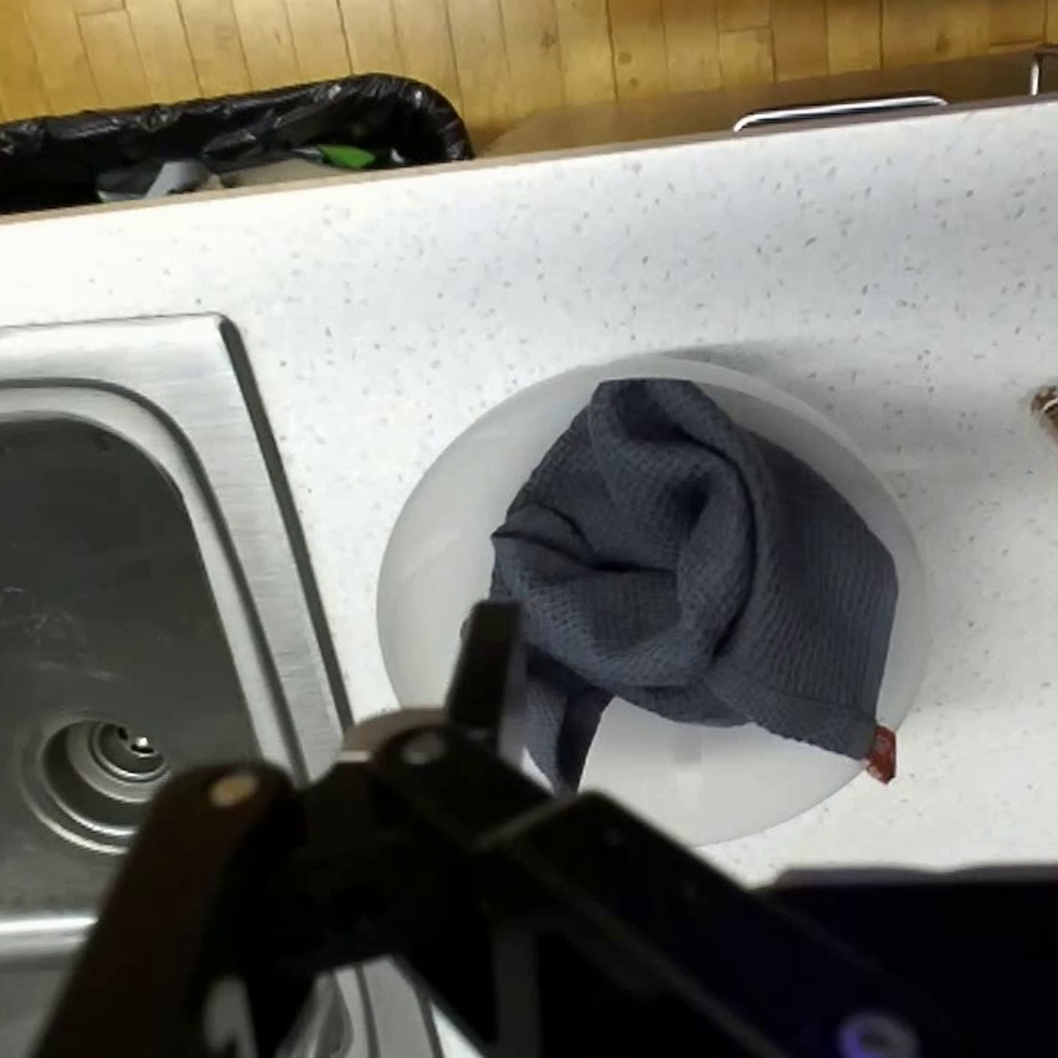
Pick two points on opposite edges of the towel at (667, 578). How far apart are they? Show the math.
True size ≈ 15.6 cm
Edges: (489, 595), (892, 557)
Size in the image = √((892 − 489)² + (595 − 557)²) = 405 px
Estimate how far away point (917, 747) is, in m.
0.503
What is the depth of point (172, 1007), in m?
0.082
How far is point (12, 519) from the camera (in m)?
0.569
